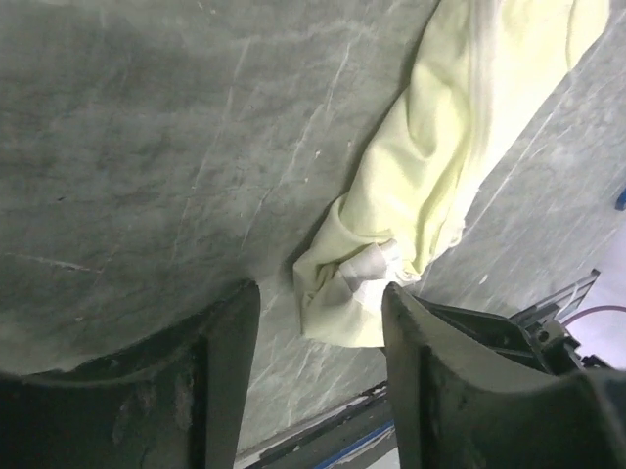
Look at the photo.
**Question:** Quick one: fingertip distance to the cloth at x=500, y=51?
**Answer:** 99 mm

